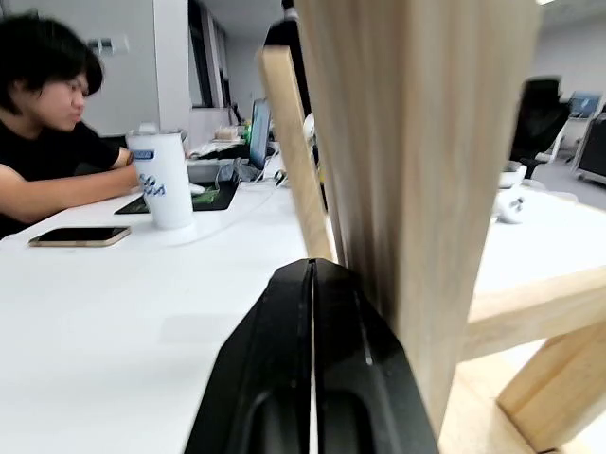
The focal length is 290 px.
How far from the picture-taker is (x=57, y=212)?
653mm

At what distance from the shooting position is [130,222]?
1.900 feet

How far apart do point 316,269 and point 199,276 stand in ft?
1.087

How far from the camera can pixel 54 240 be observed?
480 mm

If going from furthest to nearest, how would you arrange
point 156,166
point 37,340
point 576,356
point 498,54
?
point 156,166 > point 37,340 > point 576,356 > point 498,54

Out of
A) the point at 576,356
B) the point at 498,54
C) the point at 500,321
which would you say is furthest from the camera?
the point at 576,356

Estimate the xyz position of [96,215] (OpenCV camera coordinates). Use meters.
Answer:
(-0.457, -0.069, 0.617)

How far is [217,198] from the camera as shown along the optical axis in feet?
2.394

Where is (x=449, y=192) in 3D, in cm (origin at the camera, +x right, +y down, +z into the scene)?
(3.0, -1.2, 6.1)

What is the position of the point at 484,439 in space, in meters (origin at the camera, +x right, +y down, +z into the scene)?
(0.107, 0.118, 0.175)

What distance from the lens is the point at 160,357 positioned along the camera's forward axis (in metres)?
0.257

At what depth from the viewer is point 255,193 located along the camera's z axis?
778mm

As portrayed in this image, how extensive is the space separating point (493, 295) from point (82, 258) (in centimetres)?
52.5

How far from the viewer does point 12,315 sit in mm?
313

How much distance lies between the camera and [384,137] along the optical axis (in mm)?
59

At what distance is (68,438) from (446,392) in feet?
0.794

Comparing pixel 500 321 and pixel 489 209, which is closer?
pixel 489 209

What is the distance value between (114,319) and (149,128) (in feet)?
1.086

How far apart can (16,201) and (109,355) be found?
59.5cm

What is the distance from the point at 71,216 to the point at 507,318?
2.571ft

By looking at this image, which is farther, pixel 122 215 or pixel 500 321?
pixel 122 215

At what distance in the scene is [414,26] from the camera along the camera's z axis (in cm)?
4.6
